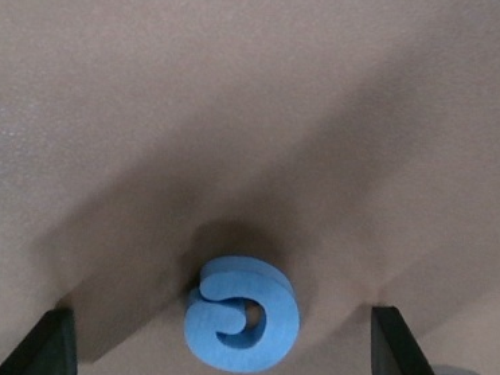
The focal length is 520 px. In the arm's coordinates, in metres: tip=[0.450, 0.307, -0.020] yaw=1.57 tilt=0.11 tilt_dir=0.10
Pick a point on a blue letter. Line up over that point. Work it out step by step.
Blue letter: at (241, 312)
Spot straight below the gripper: (222, 319)
Offset right in the image ≈ 0.006 m
Offset up in the image ≈ 0.015 m
Image right, in the arm's axes = (cos(yaw), sin(yaw)) = (cos(1.57), sin(1.57)) = (0.001, 1.000)
Image up, in the arm's axes = (-sin(yaw), cos(yaw)) = (-1.000, 0.001)
Move = offset right × image right + offset up × image up = 0.006 × (0.001, 1.000) + 0.015 × (-1.000, 0.001) = (-0.015, 0.006) m
New position = tip + move = (0.450, 0.307) + (-0.015, 0.006) = (0.435, 0.313) m
Length of the move = √((-0.015)² + 0.006²) = 0.016 m
Lined up already (within 0.02 m)? 0.016 < 0.02, so yes
